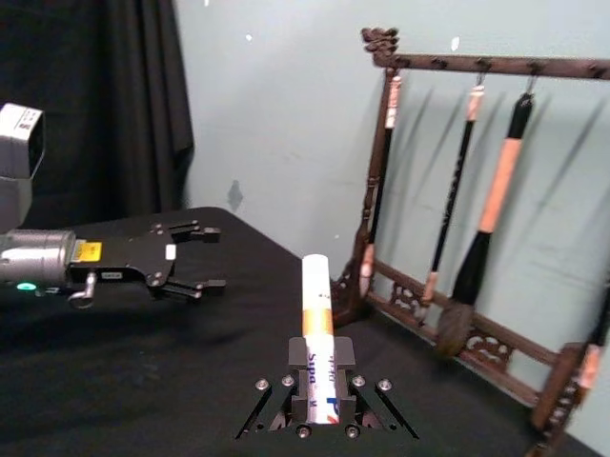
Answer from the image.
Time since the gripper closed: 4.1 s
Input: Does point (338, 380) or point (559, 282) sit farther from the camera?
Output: Point (559, 282)
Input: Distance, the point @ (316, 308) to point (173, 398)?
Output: About 29.2 centimeters
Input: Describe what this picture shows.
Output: A gripper holds a white and orange tube-like object over a black surface, with another robot gripper on the left and a carved wooden rack of hanging brushes on the right.
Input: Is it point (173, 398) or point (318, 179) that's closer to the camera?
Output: Point (173, 398)
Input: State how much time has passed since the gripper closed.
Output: It has been 4.1 seconds since the gripper closed.
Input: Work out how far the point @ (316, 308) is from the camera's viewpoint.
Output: About 16.5 centimeters
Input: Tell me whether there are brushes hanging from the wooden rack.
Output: Yes, there are.
